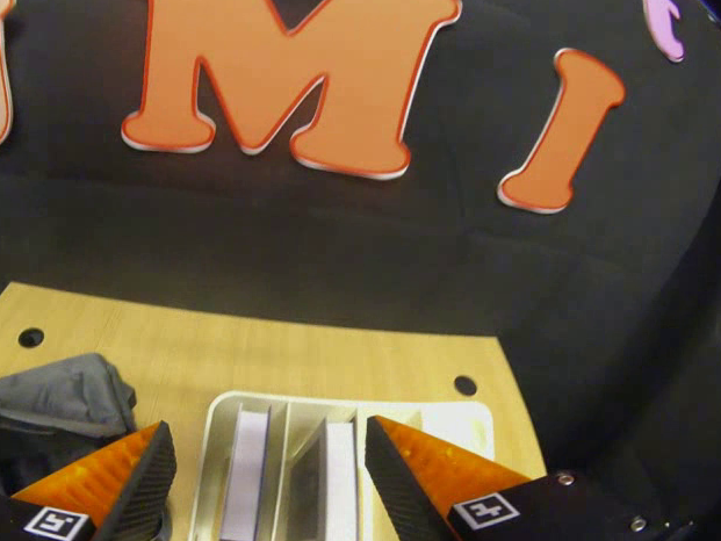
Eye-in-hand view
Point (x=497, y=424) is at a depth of 64.0 centimeters.
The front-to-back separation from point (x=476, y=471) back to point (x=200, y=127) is 28.1 centimeters.
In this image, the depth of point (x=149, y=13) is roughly 25.7 centimeters.
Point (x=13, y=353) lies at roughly 42.4 centimeters from the camera.
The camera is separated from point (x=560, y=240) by 61.4 centimeters.
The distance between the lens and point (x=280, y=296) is 65.2 centimeters.
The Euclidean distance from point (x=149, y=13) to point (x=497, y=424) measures 89.4 centimeters.
